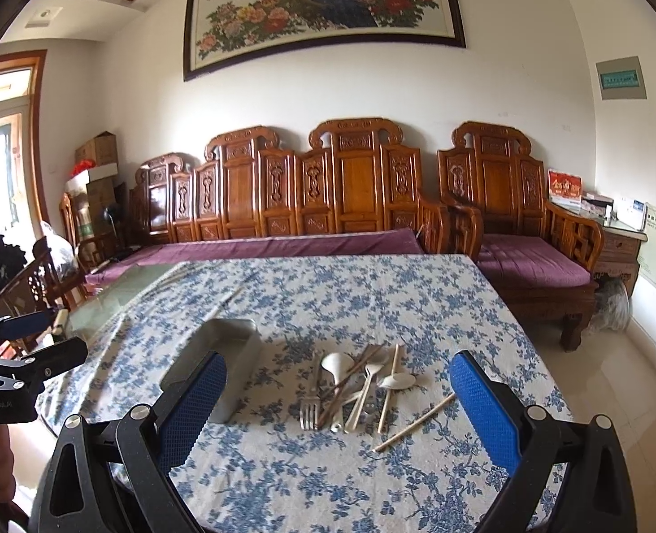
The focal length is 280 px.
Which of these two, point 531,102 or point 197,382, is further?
point 531,102

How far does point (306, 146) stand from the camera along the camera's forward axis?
1521 millimetres

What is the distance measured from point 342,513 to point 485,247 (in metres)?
1.196

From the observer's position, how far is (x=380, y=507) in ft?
0.718

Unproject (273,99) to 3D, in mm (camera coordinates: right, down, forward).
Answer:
(-336, -1013, 1437)

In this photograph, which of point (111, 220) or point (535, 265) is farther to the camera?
point (111, 220)

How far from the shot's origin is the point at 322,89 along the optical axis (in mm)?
1378

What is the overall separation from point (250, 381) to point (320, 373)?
4.80 inches

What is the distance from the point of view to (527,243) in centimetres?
116.2

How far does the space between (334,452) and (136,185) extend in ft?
7.384

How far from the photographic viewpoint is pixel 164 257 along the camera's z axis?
4.807ft

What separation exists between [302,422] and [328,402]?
0.178 ft

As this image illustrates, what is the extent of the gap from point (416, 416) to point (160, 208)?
6.712 ft

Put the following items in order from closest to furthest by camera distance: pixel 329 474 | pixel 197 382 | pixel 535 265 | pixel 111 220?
pixel 197 382 → pixel 329 474 → pixel 535 265 → pixel 111 220

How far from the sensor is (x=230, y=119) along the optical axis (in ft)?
4.965

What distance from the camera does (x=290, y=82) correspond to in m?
1.381

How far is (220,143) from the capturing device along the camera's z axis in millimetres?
1540

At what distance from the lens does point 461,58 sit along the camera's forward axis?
3.740 ft

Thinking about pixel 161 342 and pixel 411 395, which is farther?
pixel 161 342

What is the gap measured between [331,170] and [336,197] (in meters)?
0.156

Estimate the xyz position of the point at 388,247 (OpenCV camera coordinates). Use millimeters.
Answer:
(277, -89, 1247)

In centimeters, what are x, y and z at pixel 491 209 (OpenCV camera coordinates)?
(91.9, -33.2, 134.3)

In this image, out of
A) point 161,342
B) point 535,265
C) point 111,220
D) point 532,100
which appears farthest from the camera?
point 111,220
